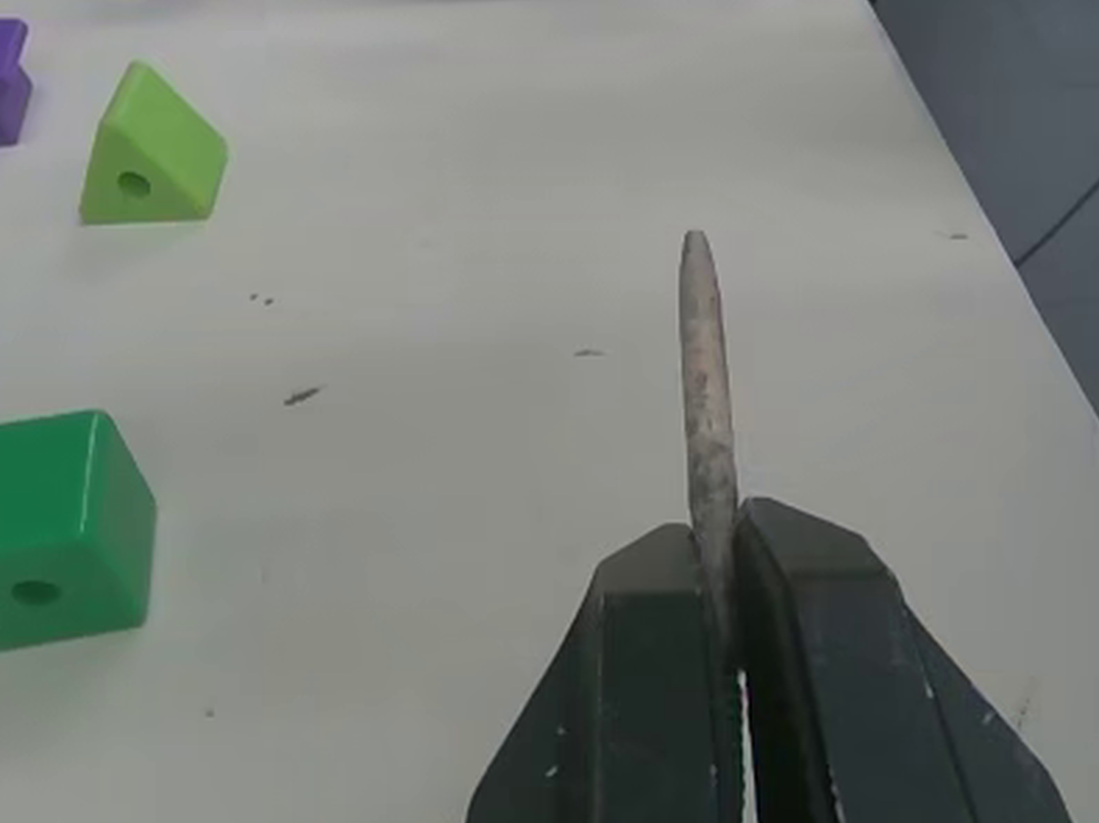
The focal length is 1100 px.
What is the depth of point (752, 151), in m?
0.29
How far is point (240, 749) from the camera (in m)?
0.18
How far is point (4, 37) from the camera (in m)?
0.29
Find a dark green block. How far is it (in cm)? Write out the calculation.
Position in the image: (40, 521)
Opposite edges: (17, 420), (51, 640)
Apparent size = √((51 − 17)² + (640 − 420)²) = 223 px
Real size ≈ 4.0 cm
Distance from the camera = focal length × real size / apparent size = 1100 × 4.0 / 223 = 19.7 cm
